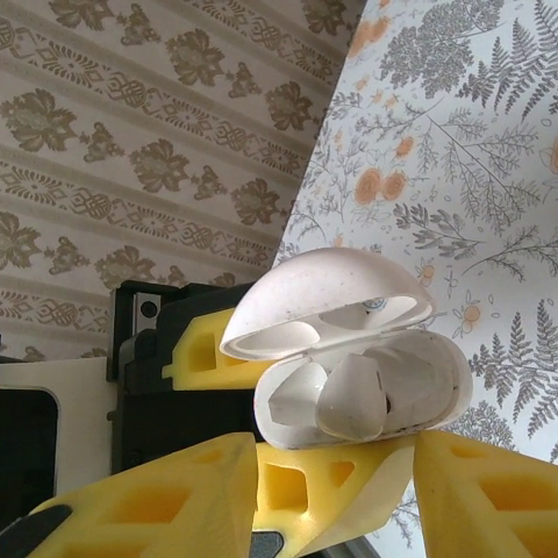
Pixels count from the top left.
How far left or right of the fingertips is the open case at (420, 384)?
Right 17 mm.

